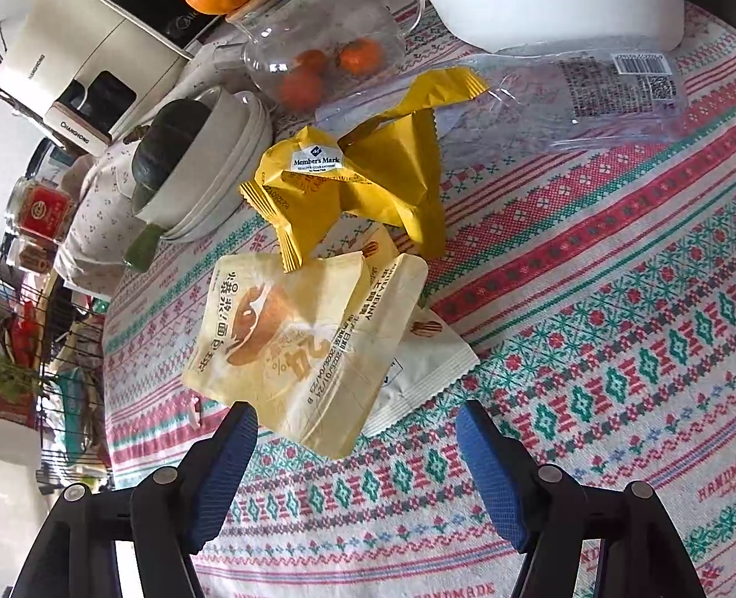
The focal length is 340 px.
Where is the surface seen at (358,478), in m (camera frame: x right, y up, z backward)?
(-0.004, -0.091, -0.157)

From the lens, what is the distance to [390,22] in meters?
0.217

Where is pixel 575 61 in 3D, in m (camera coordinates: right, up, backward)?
(0.092, 0.106, -0.103)

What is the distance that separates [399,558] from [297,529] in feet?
0.211

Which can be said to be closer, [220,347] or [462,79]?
[462,79]

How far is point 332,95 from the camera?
0.888ft

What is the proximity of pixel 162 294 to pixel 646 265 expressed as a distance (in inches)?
15.99

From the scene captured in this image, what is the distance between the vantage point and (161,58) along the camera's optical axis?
1.073ft

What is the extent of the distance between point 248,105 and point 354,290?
226 millimetres

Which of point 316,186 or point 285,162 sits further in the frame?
point 316,186

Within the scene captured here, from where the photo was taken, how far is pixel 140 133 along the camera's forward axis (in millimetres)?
248

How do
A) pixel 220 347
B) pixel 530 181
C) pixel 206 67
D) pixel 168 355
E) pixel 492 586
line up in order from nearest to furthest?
pixel 492 586 → pixel 530 181 → pixel 220 347 → pixel 168 355 → pixel 206 67

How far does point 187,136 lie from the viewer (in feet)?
0.811

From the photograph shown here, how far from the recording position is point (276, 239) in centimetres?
25.2

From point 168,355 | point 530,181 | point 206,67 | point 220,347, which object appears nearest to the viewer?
point 530,181

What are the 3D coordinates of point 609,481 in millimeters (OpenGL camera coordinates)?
(102, -74, -101)

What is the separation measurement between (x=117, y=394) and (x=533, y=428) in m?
0.415

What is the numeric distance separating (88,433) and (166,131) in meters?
0.486

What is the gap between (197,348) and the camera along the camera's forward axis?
0.209m

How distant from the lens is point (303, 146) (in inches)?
5.33

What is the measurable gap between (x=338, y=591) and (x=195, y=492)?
0.446 ft

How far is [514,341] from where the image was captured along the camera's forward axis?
14.3 centimetres

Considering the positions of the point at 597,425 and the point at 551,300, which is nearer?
the point at 597,425
